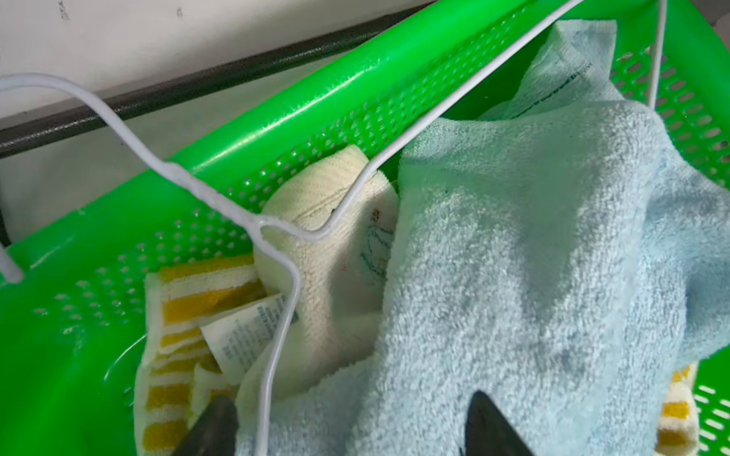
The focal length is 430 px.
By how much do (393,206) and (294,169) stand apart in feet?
0.173

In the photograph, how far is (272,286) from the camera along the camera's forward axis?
184 mm

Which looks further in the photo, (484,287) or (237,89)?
(237,89)

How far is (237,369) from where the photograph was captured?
0.613 feet

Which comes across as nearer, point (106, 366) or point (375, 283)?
point (375, 283)

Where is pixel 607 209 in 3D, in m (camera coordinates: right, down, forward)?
(0.093, -0.008, 0.170)

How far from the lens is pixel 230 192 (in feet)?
0.531

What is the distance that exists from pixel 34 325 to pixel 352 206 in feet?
0.399

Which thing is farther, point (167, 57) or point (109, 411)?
point (167, 57)

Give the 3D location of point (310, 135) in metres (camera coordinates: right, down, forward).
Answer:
(-0.022, -0.035, 0.167)

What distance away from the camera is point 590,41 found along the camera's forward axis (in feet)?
0.713

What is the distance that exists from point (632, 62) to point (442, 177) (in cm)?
13.2

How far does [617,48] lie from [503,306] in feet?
0.544

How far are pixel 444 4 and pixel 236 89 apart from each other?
133mm

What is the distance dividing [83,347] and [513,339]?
179mm

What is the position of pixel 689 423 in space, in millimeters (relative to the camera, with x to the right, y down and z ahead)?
(155, 85, 225)

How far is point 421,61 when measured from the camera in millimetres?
179

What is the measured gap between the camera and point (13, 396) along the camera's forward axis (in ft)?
0.521

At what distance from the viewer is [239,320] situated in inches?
7.07

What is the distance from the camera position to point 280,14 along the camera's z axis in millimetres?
260

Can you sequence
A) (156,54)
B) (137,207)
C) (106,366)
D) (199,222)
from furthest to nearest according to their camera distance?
(156,54) → (106,366) → (199,222) → (137,207)

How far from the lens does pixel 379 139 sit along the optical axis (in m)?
0.209

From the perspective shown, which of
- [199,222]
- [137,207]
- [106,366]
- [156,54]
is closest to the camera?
[137,207]
